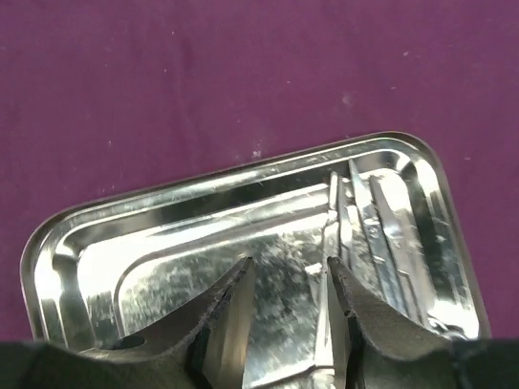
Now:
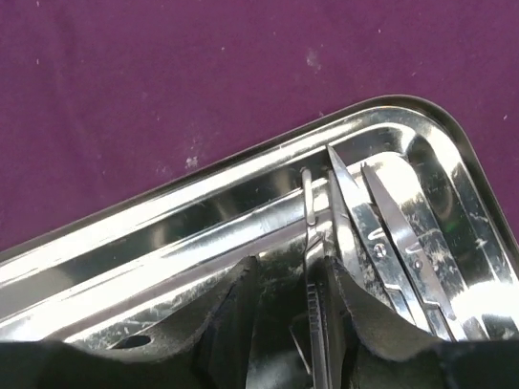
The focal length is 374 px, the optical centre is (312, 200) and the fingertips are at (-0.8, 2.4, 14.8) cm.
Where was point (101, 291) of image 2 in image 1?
[181, 232]
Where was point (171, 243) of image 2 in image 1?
[234, 206]
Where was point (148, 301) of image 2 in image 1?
[214, 243]
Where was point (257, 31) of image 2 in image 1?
[313, 74]
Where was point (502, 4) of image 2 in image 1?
[475, 84]
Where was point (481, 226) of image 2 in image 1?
[442, 227]
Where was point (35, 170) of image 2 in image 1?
[150, 143]
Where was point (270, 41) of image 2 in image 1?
[320, 83]
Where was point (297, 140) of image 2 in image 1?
[329, 151]
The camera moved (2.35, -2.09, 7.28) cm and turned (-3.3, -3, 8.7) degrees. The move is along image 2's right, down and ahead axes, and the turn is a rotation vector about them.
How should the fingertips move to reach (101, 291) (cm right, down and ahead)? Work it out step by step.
In image 1: (181, 232)
Lens distortion: small
Without the rotation = (181, 232) rotated by (3.3, 3, -8.7) degrees = (208, 228)
Parallax in x = 208 - 101 = 107 px
Pixels from centre = 208 - 312 = -104 px
Depth = (focal length * move right - pixels from centre * move ahead) / parallax = (374 * 2.35 - (-104) * 7.28) / 107 = (878.9 - (-757.12)) / 107 = 1636.02 / 107 = 15.3 cm
Right of the camera = (x - centre x) * depth / focal length = (101 - 312) * 15.3 / 374 = -8.6 cm
Down from the camera = (y - centre y) * depth / focal length = (291 - 200) * 15.3 / 374 = 3.7 cm
Offset = (right, down, depth) - fingertips = (-8.6, 3.7, 15.3) - (-0.8, 2.4, 14.8) = (-7.8, 1.3, 0.5) cm
Between the fingers? no
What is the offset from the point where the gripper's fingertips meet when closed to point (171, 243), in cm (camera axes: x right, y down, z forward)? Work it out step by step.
In image 1: (234, 206)
Lens distortion: small
Without the rotation = (234, 206) rotated by (3.3, 3, -8.7) degrees = (254, 195)
Parallax in x = 254 - 171 = 83 px
Pixels from centre = 254 - 312 = -58 px
Depth = (focal length * move right - pixels from centre * move ahead) / parallax = (374 * 2.35 - (-58) * 7.28) / 83 = (878.9 - (-422.24)) / 83 = 1301.14 / 83 = 15.7 cm
Right of the camera = (x - centre x) * depth / focal length = (171 - 312) * 15.7 / 374 = -5.9 cm
Down from the camera = (y - centre y) * depth / focal length = (243 - 200) * 15.7 / 374 = 1.8 cm
Offset = (right, down, depth) - fingertips = (-5.9, 1.8, 15.7) - (-0.8, 2.4, 14.8) = (-5.1, -0.6, 0.9) cm
Between the fingers? no
